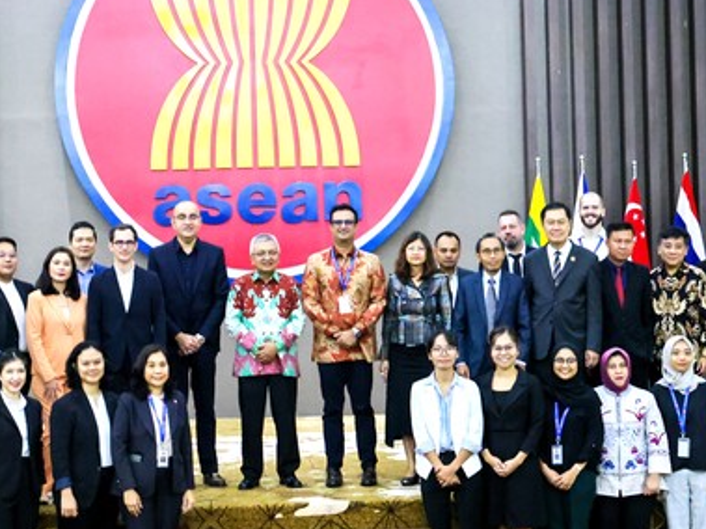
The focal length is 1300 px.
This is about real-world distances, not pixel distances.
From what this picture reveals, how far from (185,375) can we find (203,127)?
104 inches

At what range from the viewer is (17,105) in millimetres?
8064

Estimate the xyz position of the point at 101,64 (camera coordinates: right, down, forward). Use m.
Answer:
(-1.57, -1.25, 8.04)

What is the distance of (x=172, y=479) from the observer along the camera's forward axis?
201 inches

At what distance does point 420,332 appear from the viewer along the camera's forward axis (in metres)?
5.64

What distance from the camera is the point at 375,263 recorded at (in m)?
5.74

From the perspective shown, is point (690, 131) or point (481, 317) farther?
point (690, 131)

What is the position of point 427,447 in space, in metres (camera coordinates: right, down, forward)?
(0.29, 0.73, 5.24)

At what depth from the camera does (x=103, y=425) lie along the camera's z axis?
5079mm

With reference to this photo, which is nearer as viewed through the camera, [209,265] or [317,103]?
[209,265]

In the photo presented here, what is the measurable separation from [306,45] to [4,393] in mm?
3788

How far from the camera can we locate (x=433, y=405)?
17.3 feet

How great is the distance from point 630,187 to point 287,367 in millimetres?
3387

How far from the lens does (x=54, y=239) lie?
810 centimetres

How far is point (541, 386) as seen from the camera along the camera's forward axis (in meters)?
5.32

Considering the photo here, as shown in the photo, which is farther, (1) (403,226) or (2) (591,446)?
(1) (403,226)

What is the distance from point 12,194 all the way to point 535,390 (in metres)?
4.11

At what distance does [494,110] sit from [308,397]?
2.17m

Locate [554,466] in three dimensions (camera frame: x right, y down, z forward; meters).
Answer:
(0.81, 0.82, 5.36)

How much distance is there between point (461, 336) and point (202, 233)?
279 cm

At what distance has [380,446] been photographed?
710cm
